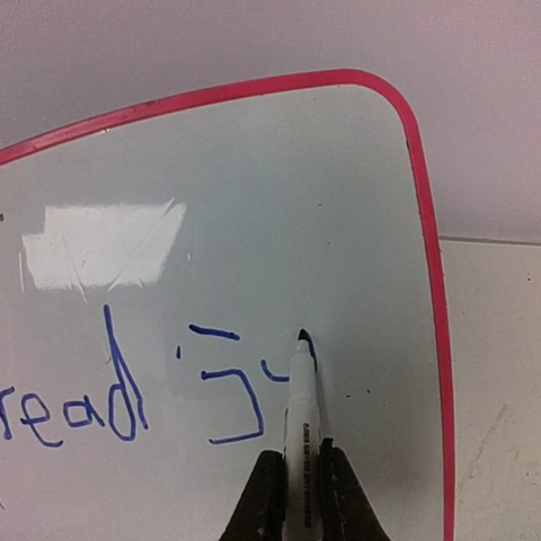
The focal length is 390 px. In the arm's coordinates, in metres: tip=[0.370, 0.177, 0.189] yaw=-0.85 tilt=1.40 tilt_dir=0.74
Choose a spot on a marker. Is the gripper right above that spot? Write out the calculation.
Marker: pixel (303, 526)
Spot straight below the gripper: (308, 466)
Gap right in the picture ~ 0.000 m
Gap up in the picture ~ -0.020 m
Picture right, in the arm's axes = (cos(yaw), sin(yaw)) = (cos(-0.85), sin(-0.85)) = (0.660, -0.751)
Picture up, in the arm's axes = (-sin(yaw), cos(yaw)) = (0.751, 0.660)
Move = gap right * picture right + gap up * picture up = 0.000 * (0.660, -0.751) + (-0.020) * (0.751, 0.660) = (-0.015, -0.013) m
Goal = tip + move = (0.370, 0.177) + (-0.015, -0.013) = (0.355, 0.164) m
Distance to move = sqrt((-0.015)**2 + (-0.013)**2) = 0.01985 m
Lined up (within 0.02 m)? 0.01985 < 0.02, so yes
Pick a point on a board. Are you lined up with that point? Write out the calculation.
Board: pixel (145, 253)
Spot straight below the gripper: (308, 466)
Gap right in the picture ~ -0.052 m
Gap up in the picture ~ 0.060 m
Picture right, in the arm's axes = (cos(yaw), sin(yaw)) = (cos(-0.85), sin(-0.85)) = (0.660, -0.751)
Picture up, in the arm's axes = (-sin(yaw), cos(yaw)) = (0.751, 0.660)
Move = gap right * picture right + gap up * picture up = -0.052 * (0.660, -0.751) + 0.060 * (0.751, 0.660) = (0.011, 0.079) m
Goal = tip + move = (0.370, 0.177) + (0.011, 0.079) = (0.381, 0.256) m
Distance to move = sqrt(0.011**2 + 0.079**2) = 0.080 m
Lined up (within 0.02 m)? 0.080 >= 0.02, so no
